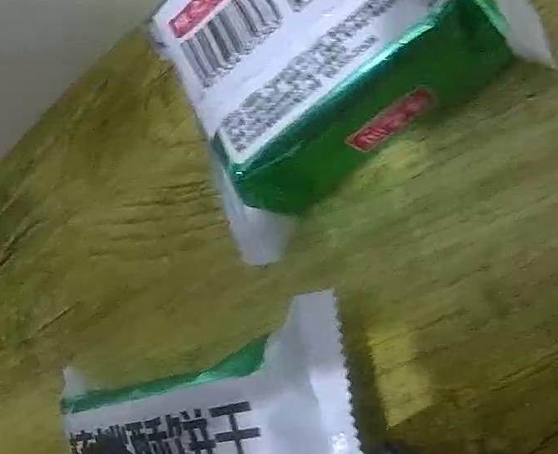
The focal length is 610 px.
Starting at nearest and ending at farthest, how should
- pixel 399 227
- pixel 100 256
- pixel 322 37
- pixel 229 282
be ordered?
pixel 322 37 → pixel 399 227 → pixel 229 282 → pixel 100 256

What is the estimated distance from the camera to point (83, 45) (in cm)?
22.2

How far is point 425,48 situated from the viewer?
130 millimetres

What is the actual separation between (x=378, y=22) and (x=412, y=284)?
66 mm

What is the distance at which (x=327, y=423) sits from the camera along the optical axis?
127mm

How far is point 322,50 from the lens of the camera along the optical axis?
0.456 ft

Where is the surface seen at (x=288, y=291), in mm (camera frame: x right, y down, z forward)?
(3, 18, 178)

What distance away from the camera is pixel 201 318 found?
19.6cm

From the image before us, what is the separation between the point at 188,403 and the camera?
0.140 meters

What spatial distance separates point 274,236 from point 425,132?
1.89 inches

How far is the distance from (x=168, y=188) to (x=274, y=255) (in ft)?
0.203

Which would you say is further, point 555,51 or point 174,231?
point 174,231

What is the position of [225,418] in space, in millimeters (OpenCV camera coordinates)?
(-12, 43, 136)

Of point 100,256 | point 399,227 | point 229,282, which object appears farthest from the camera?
point 100,256

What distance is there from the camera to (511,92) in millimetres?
146

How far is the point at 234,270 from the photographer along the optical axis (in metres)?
0.190

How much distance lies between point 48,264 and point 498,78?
0.185 m

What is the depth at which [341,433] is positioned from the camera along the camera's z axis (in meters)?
0.126

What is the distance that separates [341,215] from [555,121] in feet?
0.208

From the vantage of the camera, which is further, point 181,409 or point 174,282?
point 174,282

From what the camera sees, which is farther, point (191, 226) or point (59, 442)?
point (59, 442)

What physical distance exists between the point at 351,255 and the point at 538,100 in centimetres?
6.5

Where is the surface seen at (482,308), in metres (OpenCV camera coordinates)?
(0.050, 0.019, 0.147)
